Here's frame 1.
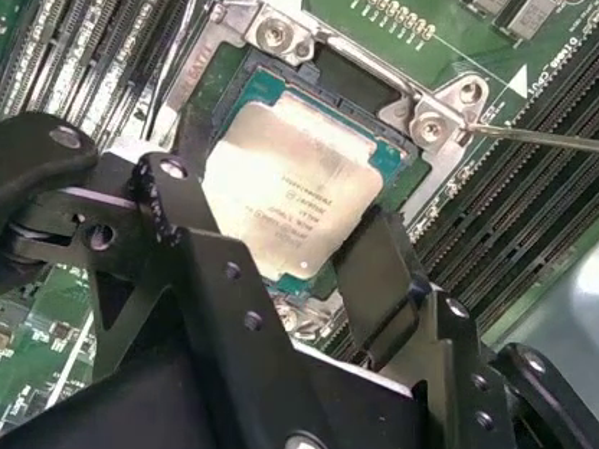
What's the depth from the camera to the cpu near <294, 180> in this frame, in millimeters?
around 146mm
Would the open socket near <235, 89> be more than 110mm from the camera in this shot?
yes
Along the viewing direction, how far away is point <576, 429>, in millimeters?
around 104mm
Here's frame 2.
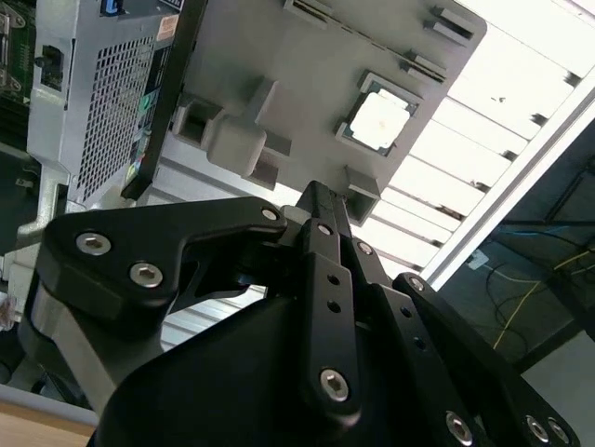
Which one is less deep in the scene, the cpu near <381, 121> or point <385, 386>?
point <385, 386>
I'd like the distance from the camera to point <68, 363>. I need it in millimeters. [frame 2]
around 72mm
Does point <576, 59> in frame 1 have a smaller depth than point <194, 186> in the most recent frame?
yes
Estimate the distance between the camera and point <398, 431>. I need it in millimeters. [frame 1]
around 85mm
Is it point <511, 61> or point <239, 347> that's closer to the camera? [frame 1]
point <239, 347>
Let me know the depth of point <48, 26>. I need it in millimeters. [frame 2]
around 163mm
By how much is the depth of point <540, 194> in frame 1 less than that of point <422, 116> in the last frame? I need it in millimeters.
173mm
